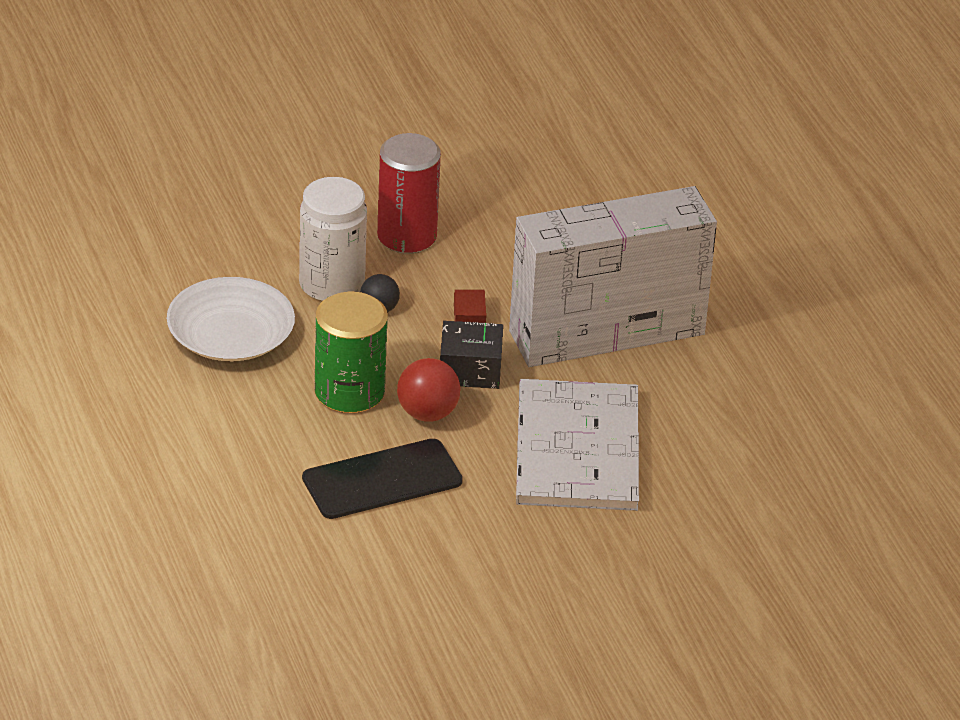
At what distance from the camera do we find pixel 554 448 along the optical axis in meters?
3.80

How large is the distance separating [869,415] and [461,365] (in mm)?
433

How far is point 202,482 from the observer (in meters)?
3.76

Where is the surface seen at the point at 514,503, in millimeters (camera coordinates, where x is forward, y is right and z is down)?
(3752, 35, 146)

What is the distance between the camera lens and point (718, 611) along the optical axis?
3645mm

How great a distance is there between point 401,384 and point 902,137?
0.77 metres

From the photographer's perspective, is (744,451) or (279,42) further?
(279,42)

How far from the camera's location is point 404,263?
4.04 meters

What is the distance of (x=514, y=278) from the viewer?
390.6cm

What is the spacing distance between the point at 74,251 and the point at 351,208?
1.093 ft

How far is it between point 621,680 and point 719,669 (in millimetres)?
98

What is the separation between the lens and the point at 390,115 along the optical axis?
13.930 ft

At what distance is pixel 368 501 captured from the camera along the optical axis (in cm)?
373.3

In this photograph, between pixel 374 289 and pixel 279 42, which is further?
pixel 279 42

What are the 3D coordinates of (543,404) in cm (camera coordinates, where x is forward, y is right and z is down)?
(385.1, 6.6, 4.6)

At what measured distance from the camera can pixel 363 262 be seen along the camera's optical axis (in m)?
3.97

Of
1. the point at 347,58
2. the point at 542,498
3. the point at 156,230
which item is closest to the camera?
the point at 542,498
